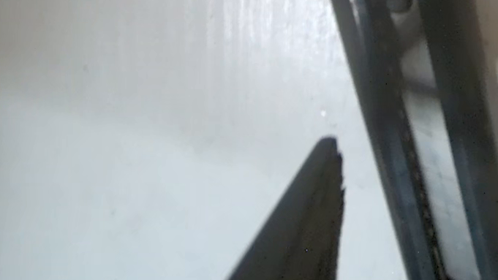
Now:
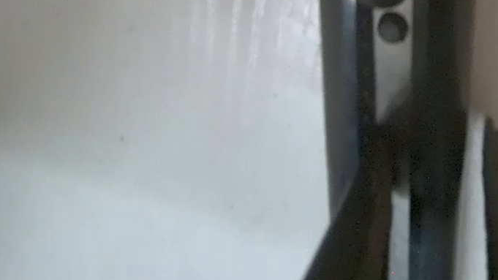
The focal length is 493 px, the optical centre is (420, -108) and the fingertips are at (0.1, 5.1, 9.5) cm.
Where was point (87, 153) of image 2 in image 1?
[56, 83]
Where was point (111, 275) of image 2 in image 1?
[89, 200]
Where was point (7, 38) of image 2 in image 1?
out of view
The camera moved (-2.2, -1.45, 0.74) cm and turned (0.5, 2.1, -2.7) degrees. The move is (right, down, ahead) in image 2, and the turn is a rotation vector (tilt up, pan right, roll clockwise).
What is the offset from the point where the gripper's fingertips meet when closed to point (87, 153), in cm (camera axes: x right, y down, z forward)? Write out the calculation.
Match in image 1: (56, 83)
Lens distortion: small
Without the rotation = (56, 83) rotated by (-0.5, -2.1, 2.7) degrees = (17, 75)
Parallax in y = 75 − 153 = -78 px
Pixels from centre = 75 − (-108) = 183 px
Depth = (focal length × move down − pixels from centre × move ahead) / parallax = (493 × (-1.45) − 183 × 0.74) / (-78) = (-714.85 − 135.42) / (-78) = -850.27 / (-78) = 10.9 cm
Right of the camera ≈ -7.4 cm
Down from the camera ≈ 5.4 cm
Offset = (right, down, depth) − fingertips = (-7.4, 5.4, 10.9) − (0.1, 5.1, 9.5) = (-7.5, 0.3, 1.4) cm
If I closed now, would that point be between the fingertips? no
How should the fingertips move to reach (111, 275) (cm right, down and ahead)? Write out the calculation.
Match in image 1: (89, 200)
Lens distortion: small
Without the rotation = (89, 200) rotated by (-0.5, -2.1, 2.7) degrees = (45, 197)
Parallax in y = 197 − 275 = -78 px
Pixels from centre = 197 − (-108) = 305 px
Depth = (focal length × move down − pixels from centre × move ahead) / parallax = (493 × (-1.45) − 305 × 0.74) / (-78) = (-714.85 − 225.7) / (-78) = -940.55 / (-78) = 12.1 cm
Right of the camera ≈ -7.6 cm
Down from the camera ≈ 8.8 cm
Offset = (right, down, depth) − fingertips = (-7.6, 8.8, 12.1) − (0.1, 5.1, 9.5) = (-7.7, 3.7, 2.6) cm
If I closed now, would that point be between the fingertips? no
